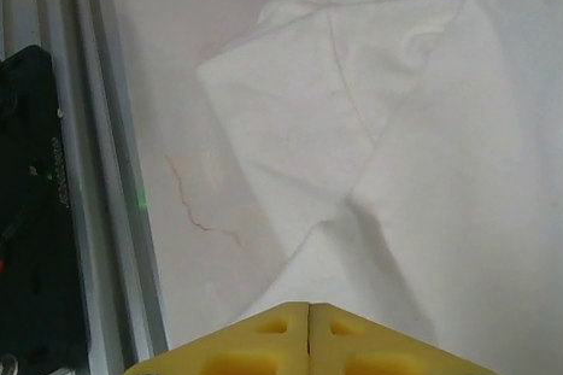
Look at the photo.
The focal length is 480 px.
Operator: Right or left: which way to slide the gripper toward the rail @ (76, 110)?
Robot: Left, as far as I can tell.
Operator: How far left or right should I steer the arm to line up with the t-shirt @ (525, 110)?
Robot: Should be 2.9 inches to the right.
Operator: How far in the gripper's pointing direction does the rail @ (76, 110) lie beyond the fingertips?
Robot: The rail @ (76, 110) is 7.2 inches ahead.
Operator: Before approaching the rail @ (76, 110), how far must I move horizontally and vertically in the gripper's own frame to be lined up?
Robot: Move the gripper 5.3 inches to the left and 1.0 inches down.
